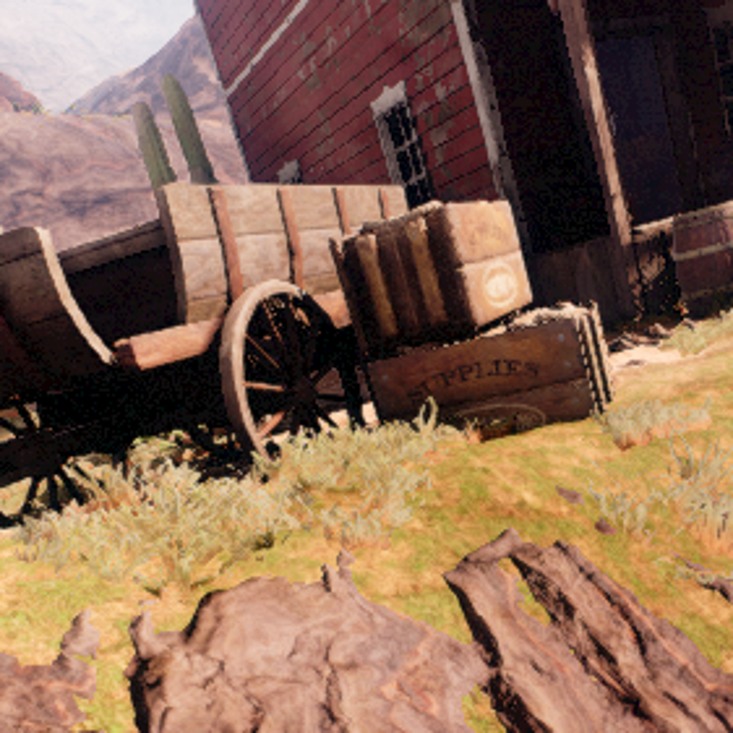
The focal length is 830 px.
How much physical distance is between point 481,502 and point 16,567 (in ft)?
4.51

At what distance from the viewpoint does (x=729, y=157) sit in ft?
35.4

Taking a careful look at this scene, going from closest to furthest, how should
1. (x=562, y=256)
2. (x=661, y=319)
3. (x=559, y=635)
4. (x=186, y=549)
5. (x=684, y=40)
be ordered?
(x=559, y=635), (x=186, y=549), (x=661, y=319), (x=562, y=256), (x=684, y=40)

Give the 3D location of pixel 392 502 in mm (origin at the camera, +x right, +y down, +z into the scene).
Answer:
(97, 465, 2799)

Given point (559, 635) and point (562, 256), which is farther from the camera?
point (562, 256)

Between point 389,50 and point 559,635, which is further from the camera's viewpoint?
point 389,50

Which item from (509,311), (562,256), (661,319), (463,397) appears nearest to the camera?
(463,397)

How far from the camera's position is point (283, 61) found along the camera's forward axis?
13782 millimetres

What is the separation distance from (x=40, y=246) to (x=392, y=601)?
220cm

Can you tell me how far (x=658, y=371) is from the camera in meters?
4.53

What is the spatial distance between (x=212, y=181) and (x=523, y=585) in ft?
44.6

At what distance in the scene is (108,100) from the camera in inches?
2529

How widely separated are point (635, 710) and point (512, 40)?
8.73m

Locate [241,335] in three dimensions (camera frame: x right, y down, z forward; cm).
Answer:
(-55, -12, 407)

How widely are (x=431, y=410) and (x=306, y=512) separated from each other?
144 centimetres

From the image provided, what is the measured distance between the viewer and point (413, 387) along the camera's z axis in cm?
415

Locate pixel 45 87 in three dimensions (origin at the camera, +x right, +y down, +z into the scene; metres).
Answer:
(-27.32, -23.80, 83.34)

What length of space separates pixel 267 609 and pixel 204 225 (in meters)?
2.37

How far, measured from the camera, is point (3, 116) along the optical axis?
134 ft

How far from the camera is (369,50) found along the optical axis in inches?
445

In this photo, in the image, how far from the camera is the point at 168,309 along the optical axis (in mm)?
4336

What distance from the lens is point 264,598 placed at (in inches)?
92.6
